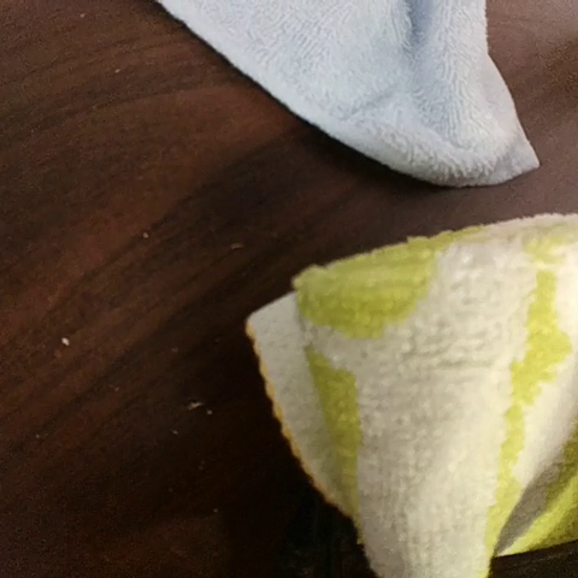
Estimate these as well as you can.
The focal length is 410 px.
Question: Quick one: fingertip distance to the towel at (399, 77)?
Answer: 12.4 cm

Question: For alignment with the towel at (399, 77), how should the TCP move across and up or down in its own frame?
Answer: 2.1 cm to the right; 10.3 cm up

